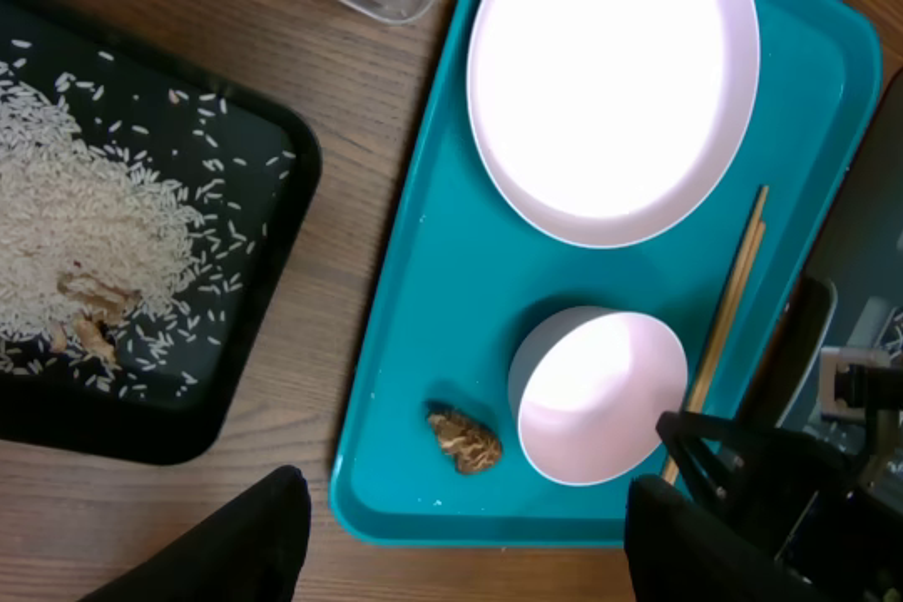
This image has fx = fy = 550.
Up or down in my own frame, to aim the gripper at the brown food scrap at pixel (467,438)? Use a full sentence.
In gripper coordinates, the vertical direction toward the brown food scrap at pixel (467,438) is down.
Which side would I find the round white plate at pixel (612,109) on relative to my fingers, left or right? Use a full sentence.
Relative to the gripper, the round white plate at pixel (612,109) is on the right.
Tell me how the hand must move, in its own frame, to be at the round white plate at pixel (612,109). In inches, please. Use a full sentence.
The fingertips will meet the round white plate at pixel (612,109) after a gripper-frame move of 3.3 inches to the right, 1.3 inches up and 10.6 inches forward.
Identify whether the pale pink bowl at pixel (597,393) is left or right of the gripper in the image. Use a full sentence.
Relative to the gripper, the pale pink bowl at pixel (597,393) is on the right.
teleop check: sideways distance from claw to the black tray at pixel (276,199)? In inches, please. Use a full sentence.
For the fingers to line up with the black tray at pixel (276,199), the hand should shift 3.9 inches to the left.
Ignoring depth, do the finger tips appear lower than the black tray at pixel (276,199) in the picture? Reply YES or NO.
YES.
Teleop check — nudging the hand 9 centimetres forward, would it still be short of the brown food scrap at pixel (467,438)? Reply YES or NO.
YES
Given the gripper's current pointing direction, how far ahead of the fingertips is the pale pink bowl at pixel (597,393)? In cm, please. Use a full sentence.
Counting only the direction the gripper points, the pale pink bowl at pixel (597,393) is ahead of the jaw tips by 24.7 centimetres.
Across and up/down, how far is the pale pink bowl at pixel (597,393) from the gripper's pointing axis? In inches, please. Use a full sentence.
To center the pale pink bowl at pixel (597,393) on the tool axis, the gripper moves 3.6 inches to the right and 6.1 inches down.
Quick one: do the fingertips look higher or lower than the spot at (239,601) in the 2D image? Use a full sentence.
In the 2D image, the fingertips appear higher than the spot at (239,601).
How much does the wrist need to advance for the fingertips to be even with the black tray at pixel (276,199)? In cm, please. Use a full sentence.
Ignoring sideways offset, the black tray at pixel (276,199) is ahead of the fingertips along the gripper's pointing direction by 20.3 centimetres.
